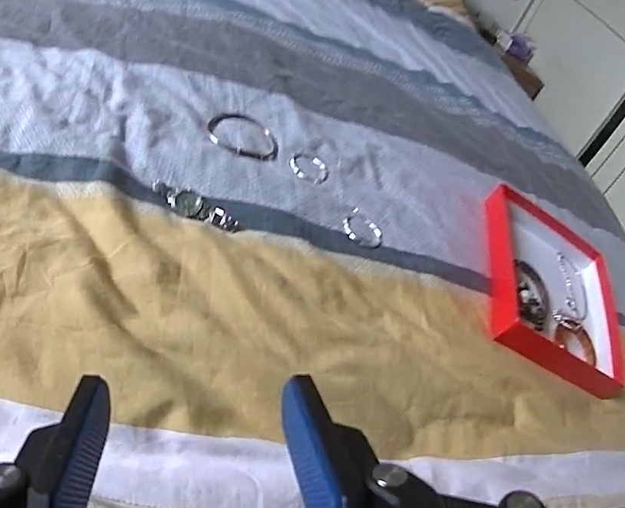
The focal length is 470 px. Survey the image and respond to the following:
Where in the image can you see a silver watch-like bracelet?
[196,207]

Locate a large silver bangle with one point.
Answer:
(242, 136)

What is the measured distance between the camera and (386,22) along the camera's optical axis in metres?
0.925

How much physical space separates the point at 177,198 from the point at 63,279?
0.119 m

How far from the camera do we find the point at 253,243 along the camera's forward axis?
0.357 metres

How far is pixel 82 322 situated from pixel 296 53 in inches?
19.49

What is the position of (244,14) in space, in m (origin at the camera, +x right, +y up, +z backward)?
(-0.084, 0.357, -0.630)

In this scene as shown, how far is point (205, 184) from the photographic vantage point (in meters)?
0.372

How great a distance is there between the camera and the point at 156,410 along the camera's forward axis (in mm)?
242

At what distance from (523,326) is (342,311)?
189 mm

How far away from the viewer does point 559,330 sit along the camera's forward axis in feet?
1.607

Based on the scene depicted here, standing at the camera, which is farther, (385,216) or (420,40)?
(420,40)

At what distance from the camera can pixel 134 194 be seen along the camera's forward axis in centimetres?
33.5

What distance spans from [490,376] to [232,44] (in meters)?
0.471

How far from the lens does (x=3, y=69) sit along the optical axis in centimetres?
35.7

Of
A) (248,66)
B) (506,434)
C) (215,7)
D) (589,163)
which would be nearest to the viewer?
(506,434)

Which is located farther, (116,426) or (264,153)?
(264,153)

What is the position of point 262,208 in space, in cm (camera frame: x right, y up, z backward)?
(-4.1, 3.8, -38.3)

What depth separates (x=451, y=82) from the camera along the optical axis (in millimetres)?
810
